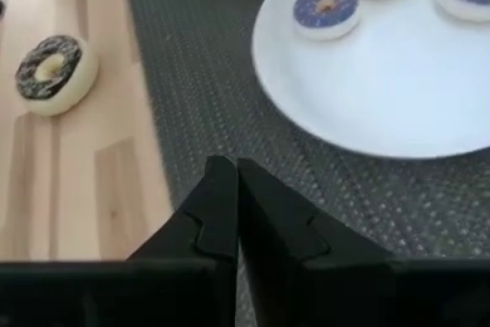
Q1. I'm trying to figure out which is smaller in real life, the small cream donut at x=57, y=73 or the small purple-blue-iced donut at x=327, y=1. Which is it?
[1] the small purple-blue-iced donut [2] the small cream donut
A1. 1

Q2. For the small cream donut at x=57, y=73 to end up at the small purple-blue-iced donut at x=327, y=1, does it shift right or left?
[1] left [2] right
A2. 2

Q3. in the frame, does the white plate at x=430, y=87 sit left or right of the small cream donut at x=57, y=73?
[1] right [2] left
A3. 1

Q4. In this photo, which way must the small purple-blue-iced donut at x=327, y=1 travel vertically to reach the white plate at x=430, y=87: up or down?
[1] up [2] down
A4. 2

Q5. Assuming the small purple-blue-iced donut at x=327, y=1 stays put, should the small cream donut at x=57, y=73 be carried down or up in the picture to reach it?
[1] up [2] down
A5. 1

